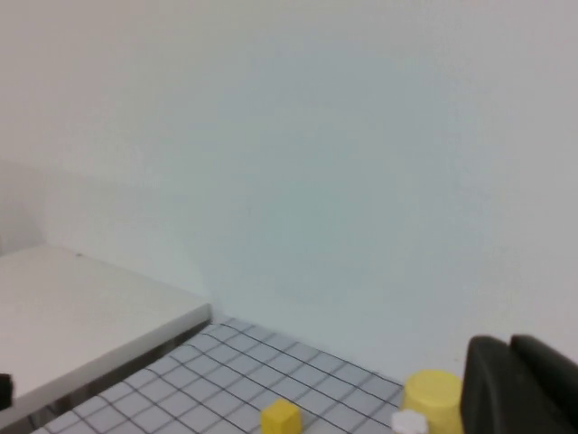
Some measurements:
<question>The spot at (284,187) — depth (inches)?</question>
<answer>about 28.7 in</answer>
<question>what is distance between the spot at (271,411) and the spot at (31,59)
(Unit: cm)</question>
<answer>about 79.1 cm</answer>
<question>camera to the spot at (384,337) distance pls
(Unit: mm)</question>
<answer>about 714 mm</answer>
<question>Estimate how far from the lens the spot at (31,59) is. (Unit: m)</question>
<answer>about 1.011 m</answer>
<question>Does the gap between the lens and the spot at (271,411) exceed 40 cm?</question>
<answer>yes</answer>
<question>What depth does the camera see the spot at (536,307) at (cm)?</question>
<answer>about 58.0 cm</answer>
